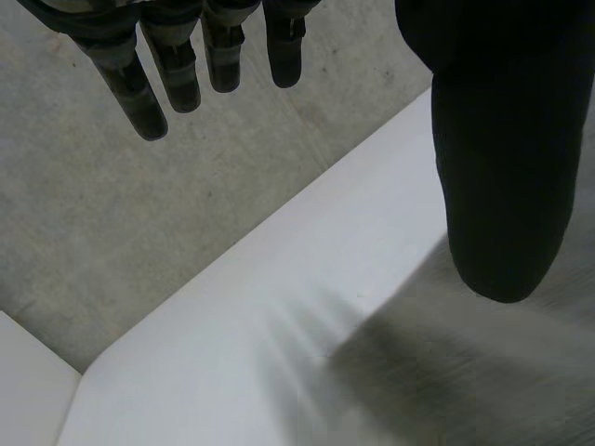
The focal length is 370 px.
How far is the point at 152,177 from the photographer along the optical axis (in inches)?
23.54

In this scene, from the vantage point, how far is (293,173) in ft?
2.239

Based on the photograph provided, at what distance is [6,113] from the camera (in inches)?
20.32

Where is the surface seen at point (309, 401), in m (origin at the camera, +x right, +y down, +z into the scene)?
(0.007, 0.122, 0.252)

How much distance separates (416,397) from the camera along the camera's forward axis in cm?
20.6

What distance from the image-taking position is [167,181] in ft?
1.992

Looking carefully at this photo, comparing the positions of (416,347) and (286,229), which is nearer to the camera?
(416,347)

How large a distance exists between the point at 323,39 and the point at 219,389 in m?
0.600

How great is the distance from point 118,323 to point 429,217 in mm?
536

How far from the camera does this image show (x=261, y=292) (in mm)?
432

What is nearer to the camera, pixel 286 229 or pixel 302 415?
pixel 302 415

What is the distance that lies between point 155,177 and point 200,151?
0.084 metres

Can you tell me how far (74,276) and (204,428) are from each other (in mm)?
413

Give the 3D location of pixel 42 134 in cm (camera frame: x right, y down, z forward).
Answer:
(-37.9, -13.6, 53.5)

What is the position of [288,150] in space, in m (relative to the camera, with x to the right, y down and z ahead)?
(-0.018, -0.140, 0.671)

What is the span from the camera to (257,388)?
0.295m

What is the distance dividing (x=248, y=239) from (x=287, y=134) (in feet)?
0.670

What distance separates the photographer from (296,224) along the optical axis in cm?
55.3

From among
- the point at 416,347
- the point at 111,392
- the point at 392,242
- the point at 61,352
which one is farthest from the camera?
the point at 61,352

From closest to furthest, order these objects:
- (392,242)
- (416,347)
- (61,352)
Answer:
(416,347), (392,242), (61,352)

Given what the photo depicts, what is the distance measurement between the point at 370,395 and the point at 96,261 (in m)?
0.523

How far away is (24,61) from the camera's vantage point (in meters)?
0.514
